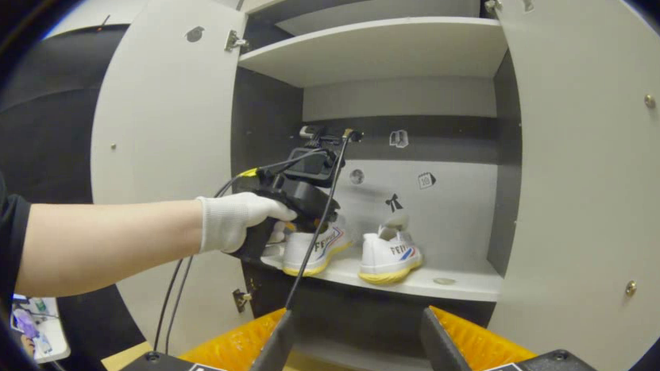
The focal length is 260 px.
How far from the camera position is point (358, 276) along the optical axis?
0.371 m

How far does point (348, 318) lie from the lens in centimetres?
50.5

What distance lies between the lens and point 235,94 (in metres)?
0.463

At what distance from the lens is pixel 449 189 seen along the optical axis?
0.521 metres

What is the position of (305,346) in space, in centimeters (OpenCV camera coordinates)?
(-5.8, 35.6, 40.4)

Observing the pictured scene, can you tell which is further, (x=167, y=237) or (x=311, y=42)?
(x=311, y=42)

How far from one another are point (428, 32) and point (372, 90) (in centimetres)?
28.2

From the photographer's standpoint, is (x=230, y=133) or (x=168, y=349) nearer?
(x=168, y=349)

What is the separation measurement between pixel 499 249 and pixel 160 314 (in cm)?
62.8

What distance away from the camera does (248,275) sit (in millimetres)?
492

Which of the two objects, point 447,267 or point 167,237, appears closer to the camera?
point 167,237

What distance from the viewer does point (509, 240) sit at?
13.68 inches

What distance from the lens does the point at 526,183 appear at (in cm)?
24.2

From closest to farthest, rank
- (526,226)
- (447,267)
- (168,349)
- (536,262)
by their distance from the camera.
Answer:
(536,262) < (526,226) < (168,349) < (447,267)

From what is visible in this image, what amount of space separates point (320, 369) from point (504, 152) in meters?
0.681

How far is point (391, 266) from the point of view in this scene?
1.132ft

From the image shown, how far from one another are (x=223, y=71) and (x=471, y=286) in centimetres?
62.3

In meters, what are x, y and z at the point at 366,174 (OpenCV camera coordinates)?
(0.088, -0.031, 0.611)

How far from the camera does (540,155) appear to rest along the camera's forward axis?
0.203 m

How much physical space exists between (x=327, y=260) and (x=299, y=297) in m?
0.294

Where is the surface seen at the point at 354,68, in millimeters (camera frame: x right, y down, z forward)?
(49, -305, 522)

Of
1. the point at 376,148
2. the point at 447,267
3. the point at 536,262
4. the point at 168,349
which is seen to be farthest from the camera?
the point at 376,148

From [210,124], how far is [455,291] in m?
0.521
